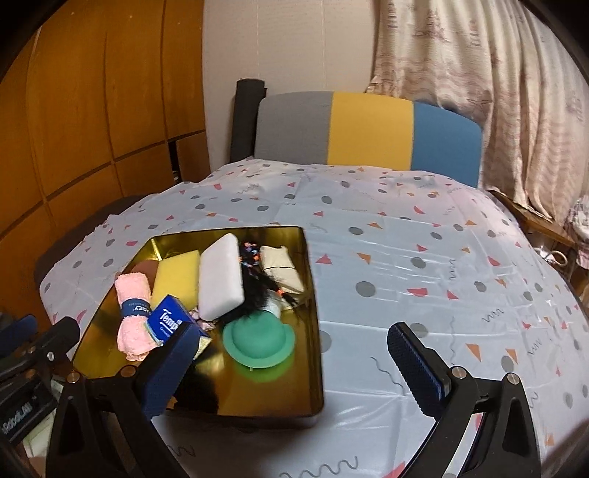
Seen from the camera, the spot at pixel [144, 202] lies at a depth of 25.2in.
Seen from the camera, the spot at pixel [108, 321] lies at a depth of 8.8in.
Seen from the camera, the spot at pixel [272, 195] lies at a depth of 24.4in.
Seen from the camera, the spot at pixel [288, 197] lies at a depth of 24.0in.
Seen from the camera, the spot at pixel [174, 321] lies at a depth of 8.4in.
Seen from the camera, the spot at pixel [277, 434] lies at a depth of 6.4in.
